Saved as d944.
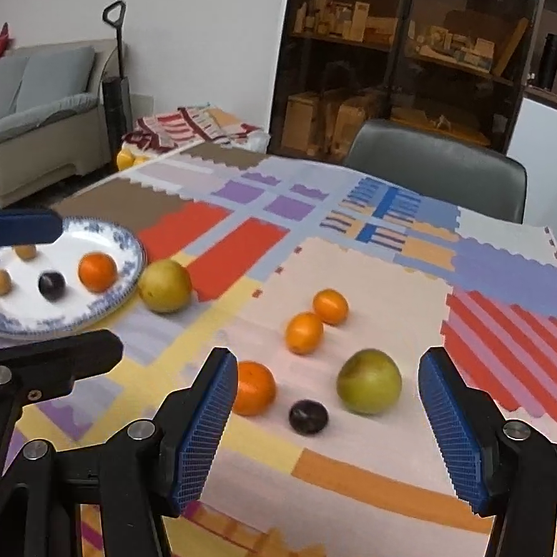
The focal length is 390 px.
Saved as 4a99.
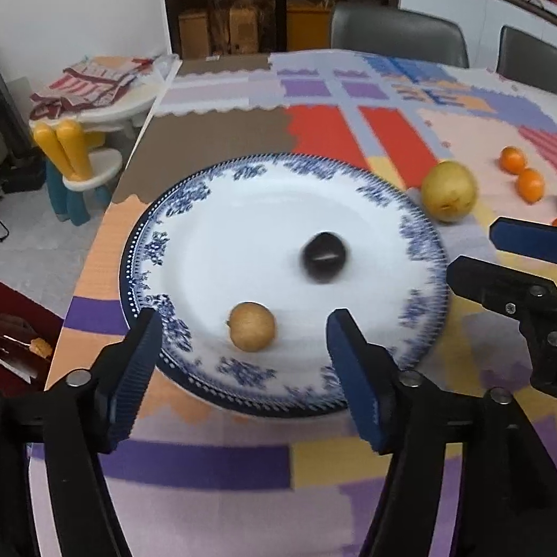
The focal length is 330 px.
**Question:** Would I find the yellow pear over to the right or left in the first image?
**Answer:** left

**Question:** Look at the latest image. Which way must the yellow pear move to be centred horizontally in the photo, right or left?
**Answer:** left

